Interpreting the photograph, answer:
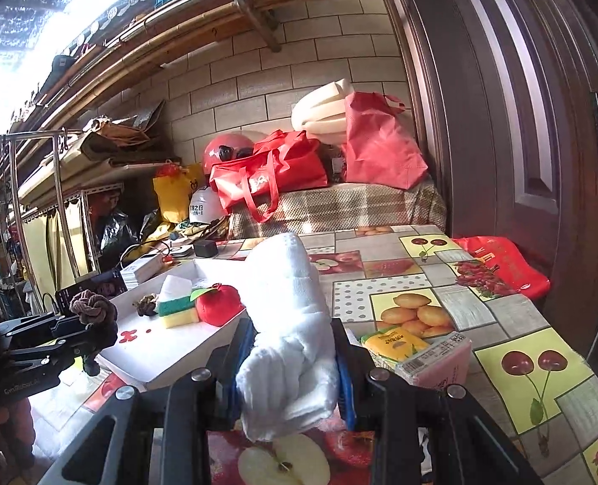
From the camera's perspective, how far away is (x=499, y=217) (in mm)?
679

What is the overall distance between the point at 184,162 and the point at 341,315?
1.242 metres

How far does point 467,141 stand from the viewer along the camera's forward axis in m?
0.663

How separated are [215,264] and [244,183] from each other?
438 millimetres

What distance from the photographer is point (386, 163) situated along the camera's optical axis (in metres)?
0.734

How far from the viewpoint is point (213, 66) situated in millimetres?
1085

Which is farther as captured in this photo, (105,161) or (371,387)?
(105,161)

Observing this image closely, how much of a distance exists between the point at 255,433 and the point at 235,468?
4.76 inches

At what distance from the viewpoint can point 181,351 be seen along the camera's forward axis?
282 mm

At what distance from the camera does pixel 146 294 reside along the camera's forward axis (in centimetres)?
41.9

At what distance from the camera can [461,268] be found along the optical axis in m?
0.399

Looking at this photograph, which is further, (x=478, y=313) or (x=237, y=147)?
(x=237, y=147)

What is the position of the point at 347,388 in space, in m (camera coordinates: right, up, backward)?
(0.016, -0.046, -0.073)

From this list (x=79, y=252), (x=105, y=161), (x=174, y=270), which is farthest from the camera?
(x=79, y=252)

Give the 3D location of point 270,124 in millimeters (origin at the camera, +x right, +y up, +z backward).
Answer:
(-127, 554, -1131)

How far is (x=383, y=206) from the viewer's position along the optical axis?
77.2cm

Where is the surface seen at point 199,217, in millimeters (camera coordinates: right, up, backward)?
(-413, 106, -1031)

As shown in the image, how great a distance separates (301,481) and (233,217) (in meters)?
0.880

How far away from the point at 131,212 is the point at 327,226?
0.972 meters

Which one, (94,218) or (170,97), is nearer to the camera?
(94,218)

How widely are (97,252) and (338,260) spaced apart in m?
1.149

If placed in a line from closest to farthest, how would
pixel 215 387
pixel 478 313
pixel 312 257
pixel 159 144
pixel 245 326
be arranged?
pixel 215 387 < pixel 245 326 < pixel 478 313 < pixel 312 257 < pixel 159 144

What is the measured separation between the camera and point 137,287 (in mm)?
406
